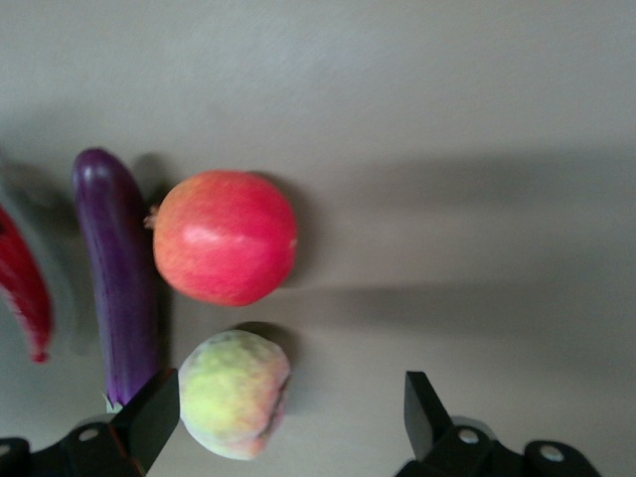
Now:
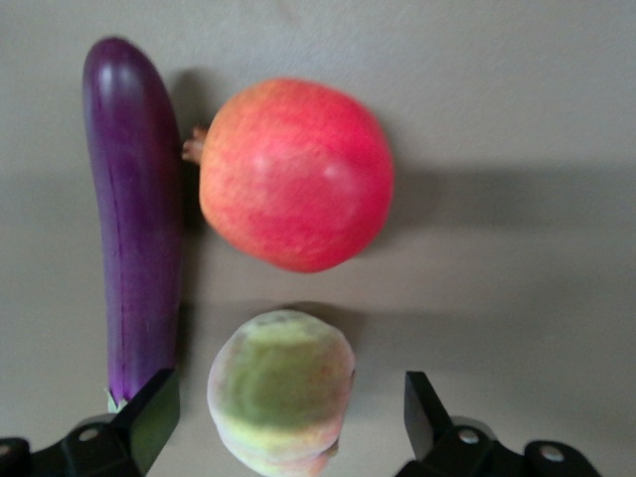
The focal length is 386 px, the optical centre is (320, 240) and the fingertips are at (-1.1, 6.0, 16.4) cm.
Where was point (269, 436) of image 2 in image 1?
[214, 425]
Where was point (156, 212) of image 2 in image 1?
[131, 264]
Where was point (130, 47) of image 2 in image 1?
[104, 153]
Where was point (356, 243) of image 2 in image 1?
[263, 287]
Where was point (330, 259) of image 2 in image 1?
[249, 298]
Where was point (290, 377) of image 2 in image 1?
[228, 381]
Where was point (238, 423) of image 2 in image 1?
[193, 416]
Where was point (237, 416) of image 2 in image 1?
[192, 411]
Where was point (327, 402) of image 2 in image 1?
[257, 399]
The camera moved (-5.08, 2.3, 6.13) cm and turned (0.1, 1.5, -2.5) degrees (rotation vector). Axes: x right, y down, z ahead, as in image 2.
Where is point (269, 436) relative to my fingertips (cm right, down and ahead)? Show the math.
In image 1: (214, 425)
Lens distortion: small
With the camera's turn undone = (214, 425) rotated by (-0.1, -1.5, 2.5) degrees = (195, 422)
Parallax in x = 195 - 269 = -74 px
Pixels from centre = 195 - 320 = -125 px
Depth = (focal length × move right - pixels from centre × move ahead) / parallax = (386 × (-5.08) - (-125) × 6.13) / (-74) = (-1960.88 - (-766.25)) / (-74) = -1194.63 / (-74) = 16.1 cm
Right of the camera = (x - centre x) × depth / focal length = (269 - 320) × 16.1 / 386 = -2.1 cm
Down from the camera = (y - centre y) × depth / focal length = (436 - 240) × 16.1 / 386 = 8.2 cm
Offset = (right, down, depth) - fingertips = (-2.1, 8.2, 16.1) - (-1.1, 6.0, 16.4) = (-1.0, 2.2, -0.3) cm
Between the fingers? no
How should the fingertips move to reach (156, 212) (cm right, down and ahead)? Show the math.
In image 1: (131, 264)
Lens distortion: small
With the camera's turn undone = (131, 264) rotated by (-0.1, -1.5, 2.5) degrees = (117, 256)
Parallax in y = 256 - 212 = 44 px
Pixels from centre = 256 - 240 = 16 px
Depth = (focal length × move down - pixels from centre × move ahead) / parallax = (386 × 2.3 - 16 × 6.13) / 44 = (887.8 - 98.08) / 44 = 789.72 / 44 = 17.9 cm
Right of the camera = (x - centre x) × depth / focal length = (156 - 320) × 17.9 / 386 = -7.6 cm
Down from the camera = (y - centre y) × depth / focal length = (212 - 240) × 17.9 / 386 = -1.3 cm
Offset = (right, down, depth) - fingertips = (-7.6, -1.3, 17.9) - (-1.1, 6.0, 16.4) = (-6.5, -7.3, 1.5) cm
Between the fingers? no
